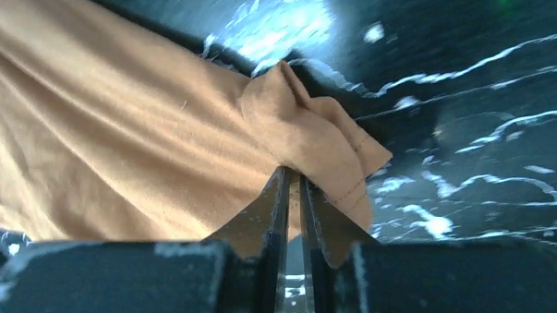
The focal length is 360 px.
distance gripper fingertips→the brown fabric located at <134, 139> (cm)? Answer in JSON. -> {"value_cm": 7.1}
